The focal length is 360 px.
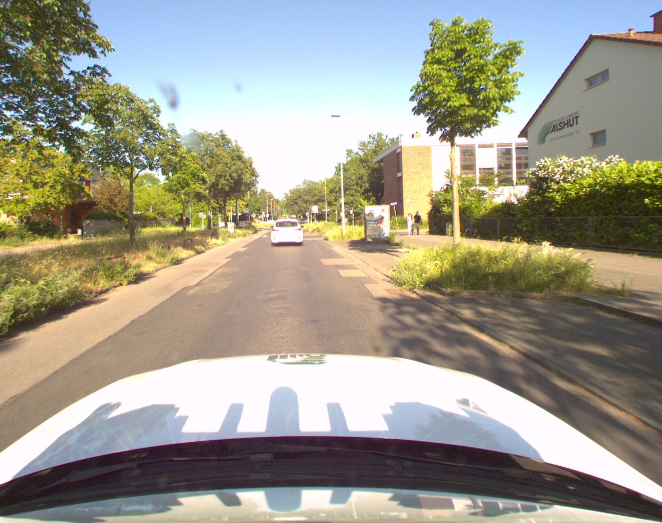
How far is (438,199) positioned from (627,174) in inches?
481

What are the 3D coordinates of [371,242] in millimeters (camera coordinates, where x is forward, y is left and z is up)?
(18959, -1987, 1010)

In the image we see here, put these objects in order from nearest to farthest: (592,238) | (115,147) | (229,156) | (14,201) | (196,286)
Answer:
(196,286) → (592,238) → (115,147) → (14,201) → (229,156)

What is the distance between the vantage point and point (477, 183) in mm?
22042

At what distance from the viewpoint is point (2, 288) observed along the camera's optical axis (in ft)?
17.3

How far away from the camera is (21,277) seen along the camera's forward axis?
6010 mm

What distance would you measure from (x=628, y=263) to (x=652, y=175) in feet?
9.43

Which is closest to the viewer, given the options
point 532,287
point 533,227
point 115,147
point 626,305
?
point 626,305

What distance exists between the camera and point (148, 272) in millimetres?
10718

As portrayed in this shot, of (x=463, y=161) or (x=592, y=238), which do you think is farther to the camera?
(x=463, y=161)

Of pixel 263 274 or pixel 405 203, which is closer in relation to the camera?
pixel 263 274

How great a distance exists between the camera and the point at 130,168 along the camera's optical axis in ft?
52.1

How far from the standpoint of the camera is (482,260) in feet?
24.8

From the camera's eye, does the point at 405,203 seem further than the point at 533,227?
Yes

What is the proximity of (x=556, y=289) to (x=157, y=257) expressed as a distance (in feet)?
38.6

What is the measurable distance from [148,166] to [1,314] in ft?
38.5

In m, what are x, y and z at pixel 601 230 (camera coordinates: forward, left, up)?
(12.19, -8.32, 1.02)

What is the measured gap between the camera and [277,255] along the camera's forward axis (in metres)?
14.9

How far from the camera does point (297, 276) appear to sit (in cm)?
948

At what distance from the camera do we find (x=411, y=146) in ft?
137

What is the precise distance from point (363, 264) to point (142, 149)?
10.8 m

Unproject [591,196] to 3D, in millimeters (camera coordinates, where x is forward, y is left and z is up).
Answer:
(12295, -8213, 2133)

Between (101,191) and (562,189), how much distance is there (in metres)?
35.1
